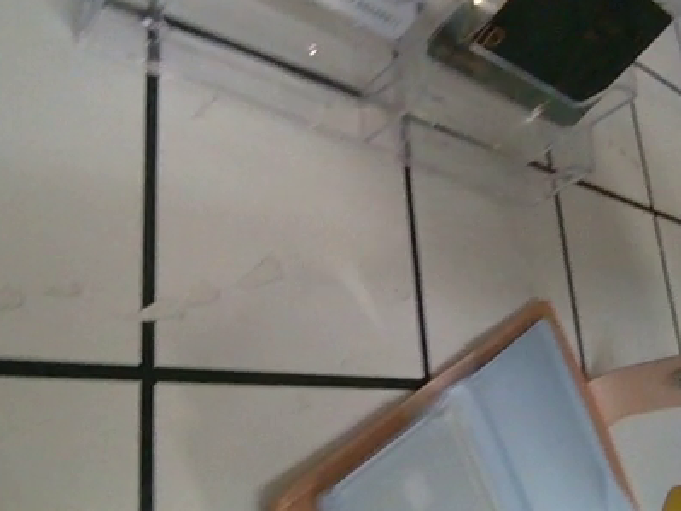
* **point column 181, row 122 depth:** 0.186 metres
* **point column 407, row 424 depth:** 0.210 metres
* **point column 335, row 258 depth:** 0.211 metres
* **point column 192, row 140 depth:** 0.187 metres
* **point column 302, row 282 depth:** 0.200 metres
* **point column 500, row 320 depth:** 0.260 metres
